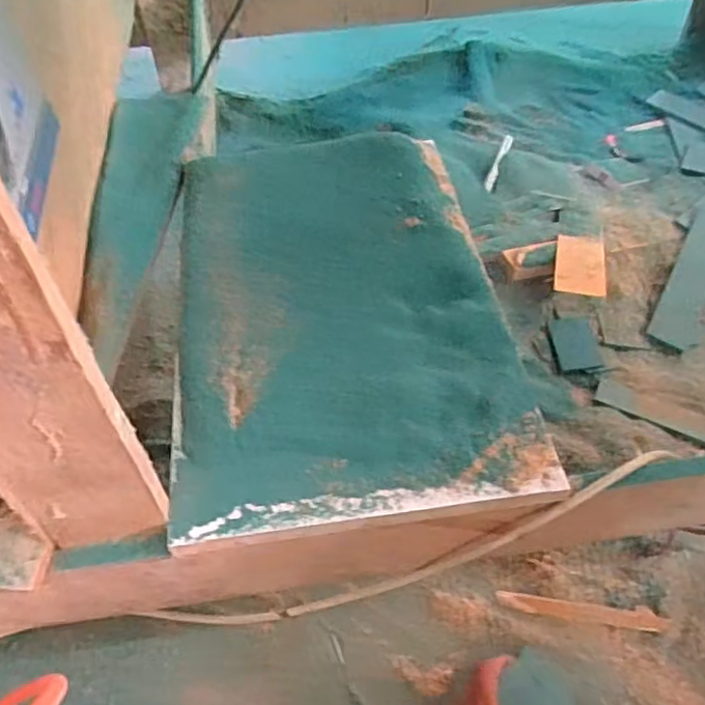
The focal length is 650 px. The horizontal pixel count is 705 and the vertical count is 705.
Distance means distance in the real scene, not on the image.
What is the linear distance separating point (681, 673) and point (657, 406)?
0.277m

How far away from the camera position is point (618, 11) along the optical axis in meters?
1.292

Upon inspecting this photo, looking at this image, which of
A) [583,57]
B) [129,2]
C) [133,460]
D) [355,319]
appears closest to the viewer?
[133,460]

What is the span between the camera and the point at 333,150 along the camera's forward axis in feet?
2.232

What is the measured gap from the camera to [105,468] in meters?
0.388

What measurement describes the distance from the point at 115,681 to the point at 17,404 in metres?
0.348

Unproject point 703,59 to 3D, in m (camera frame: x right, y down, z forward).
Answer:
(0.669, -0.558, 1.232)

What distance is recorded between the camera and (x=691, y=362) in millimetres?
791

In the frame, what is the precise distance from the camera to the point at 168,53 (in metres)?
1.143

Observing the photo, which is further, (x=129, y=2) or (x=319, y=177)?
(x=129, y=2)

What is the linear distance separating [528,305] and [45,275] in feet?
2.000

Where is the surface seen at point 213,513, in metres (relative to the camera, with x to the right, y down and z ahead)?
(-0.098, 0.113, 0.455)

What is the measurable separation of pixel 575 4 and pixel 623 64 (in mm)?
222

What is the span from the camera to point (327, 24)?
44.69 inches

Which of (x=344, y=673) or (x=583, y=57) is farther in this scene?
(x=583, y=57)

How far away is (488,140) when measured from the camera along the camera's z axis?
0.989 metres

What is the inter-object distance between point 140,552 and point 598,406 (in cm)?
49.0

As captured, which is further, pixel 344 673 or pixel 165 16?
pixel 165 16

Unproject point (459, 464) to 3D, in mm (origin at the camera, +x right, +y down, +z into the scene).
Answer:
(78, 82, 473)

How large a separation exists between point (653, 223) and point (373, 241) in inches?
19.37

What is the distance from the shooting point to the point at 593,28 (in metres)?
1.321

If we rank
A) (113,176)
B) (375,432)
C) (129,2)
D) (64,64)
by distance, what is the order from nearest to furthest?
(375,432) < (64,64) < (113,176) < (129,2)

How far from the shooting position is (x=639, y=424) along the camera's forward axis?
0.684 m
